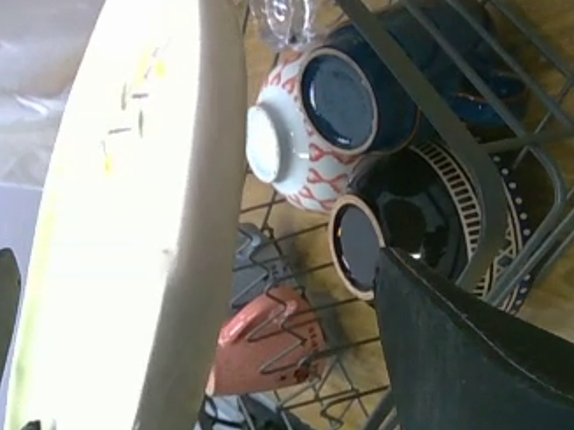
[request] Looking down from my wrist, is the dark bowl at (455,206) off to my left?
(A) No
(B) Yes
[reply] A
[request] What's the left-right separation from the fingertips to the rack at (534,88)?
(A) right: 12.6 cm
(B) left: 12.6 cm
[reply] A
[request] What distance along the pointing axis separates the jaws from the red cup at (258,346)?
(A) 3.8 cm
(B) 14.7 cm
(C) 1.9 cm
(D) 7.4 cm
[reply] B
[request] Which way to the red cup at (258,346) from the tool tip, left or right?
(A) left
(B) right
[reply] B
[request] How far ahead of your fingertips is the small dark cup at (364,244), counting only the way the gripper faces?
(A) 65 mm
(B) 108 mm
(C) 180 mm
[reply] B
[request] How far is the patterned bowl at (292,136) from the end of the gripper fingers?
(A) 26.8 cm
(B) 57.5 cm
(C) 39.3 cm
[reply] A
